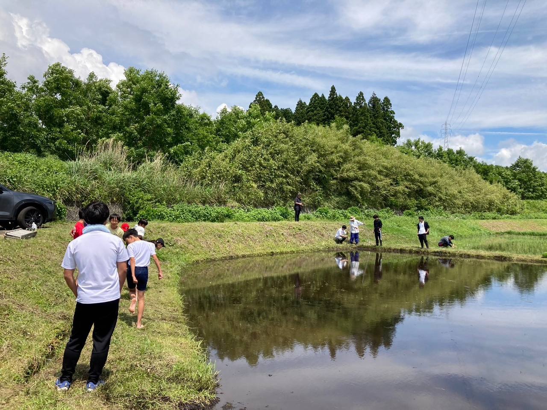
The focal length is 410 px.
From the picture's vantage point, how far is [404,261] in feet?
54.9

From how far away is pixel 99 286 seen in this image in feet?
14.5

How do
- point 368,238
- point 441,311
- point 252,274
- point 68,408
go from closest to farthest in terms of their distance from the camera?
point 68,408
point 441,311
point 252,274
point 368,238

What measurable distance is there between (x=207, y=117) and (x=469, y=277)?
36.5 metres

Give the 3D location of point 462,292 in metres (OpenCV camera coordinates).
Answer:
(5.12, 2.38, 11.06)

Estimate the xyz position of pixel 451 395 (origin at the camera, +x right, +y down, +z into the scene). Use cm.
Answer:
(225, 241, 516)

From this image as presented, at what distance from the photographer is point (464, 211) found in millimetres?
41156

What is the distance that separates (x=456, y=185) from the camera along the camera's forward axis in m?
40.8

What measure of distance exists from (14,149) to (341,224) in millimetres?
22520

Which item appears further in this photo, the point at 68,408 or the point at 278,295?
the point at 278,295

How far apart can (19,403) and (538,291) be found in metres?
12.5

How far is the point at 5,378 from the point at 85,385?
83 centimetres

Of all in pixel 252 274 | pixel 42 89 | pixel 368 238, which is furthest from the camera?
pixel 42 89

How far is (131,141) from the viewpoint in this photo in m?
29.4

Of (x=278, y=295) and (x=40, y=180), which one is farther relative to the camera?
(x=40, y=180)

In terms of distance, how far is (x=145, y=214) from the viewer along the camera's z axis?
1792 centimetres

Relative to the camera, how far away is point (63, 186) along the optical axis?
1689cm

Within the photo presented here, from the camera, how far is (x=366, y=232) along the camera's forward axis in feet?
78.9

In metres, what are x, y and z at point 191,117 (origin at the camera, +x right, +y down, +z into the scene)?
(-7.92, -8.46, 39.31)

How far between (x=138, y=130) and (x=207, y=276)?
1907 cm

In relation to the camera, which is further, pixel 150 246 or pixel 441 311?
pixel 441 311

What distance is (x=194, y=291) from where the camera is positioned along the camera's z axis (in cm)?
1064

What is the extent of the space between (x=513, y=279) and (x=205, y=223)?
12.0 meters
